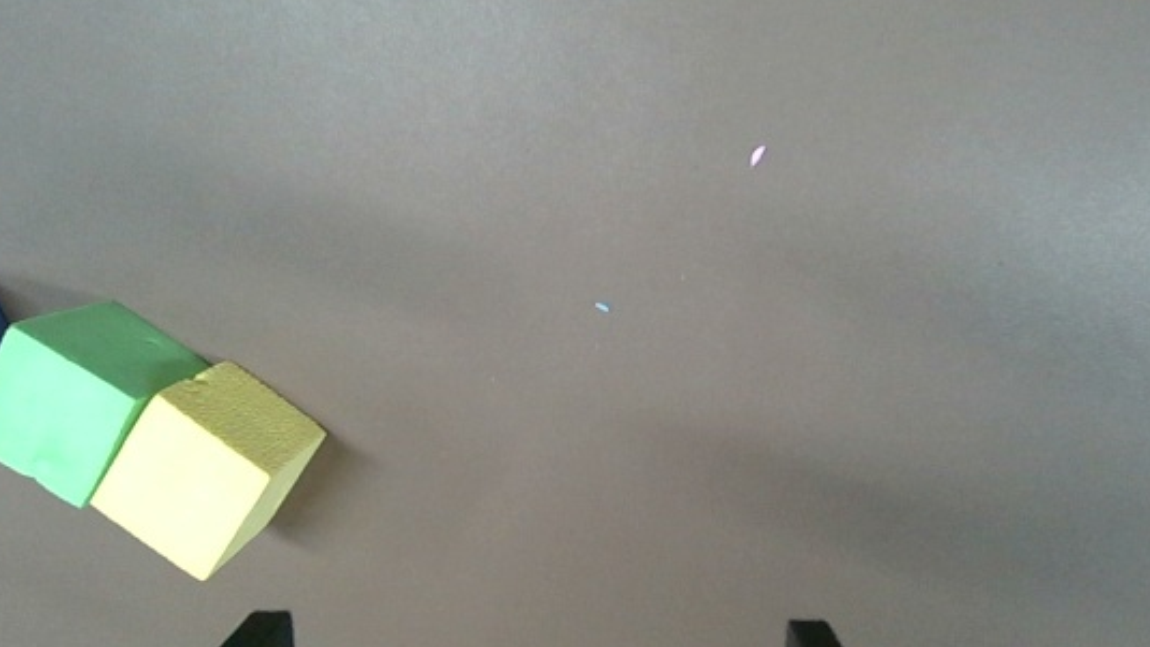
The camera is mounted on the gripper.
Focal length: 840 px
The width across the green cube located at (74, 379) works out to 6.2 cm.
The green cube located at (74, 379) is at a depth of 34.1 cm.
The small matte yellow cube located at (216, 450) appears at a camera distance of 34.2 cm.
